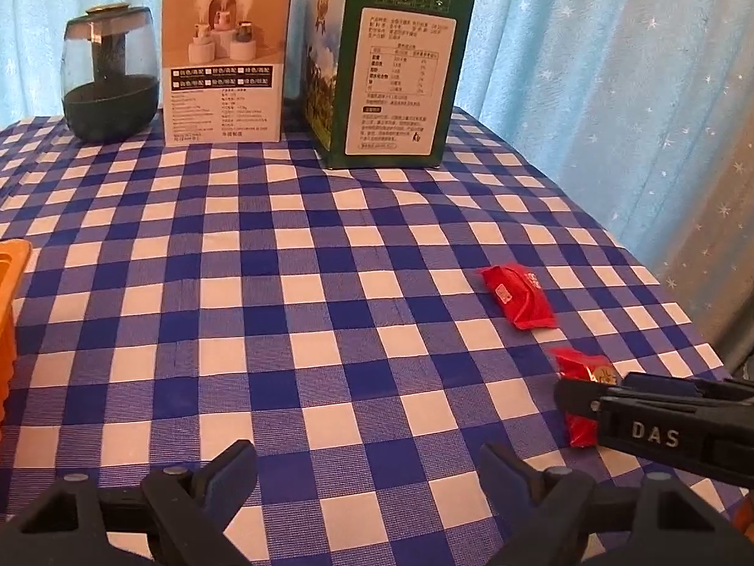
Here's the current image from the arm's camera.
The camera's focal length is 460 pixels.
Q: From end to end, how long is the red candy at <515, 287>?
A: 52 millimetres
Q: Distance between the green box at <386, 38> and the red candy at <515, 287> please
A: 258 millimetres
